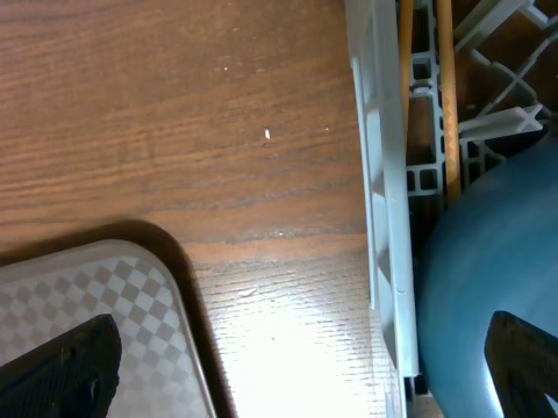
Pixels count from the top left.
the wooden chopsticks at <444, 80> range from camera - 211 millimeters
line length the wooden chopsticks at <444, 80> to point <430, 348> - 147 millimeters
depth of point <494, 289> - 154 millimeters
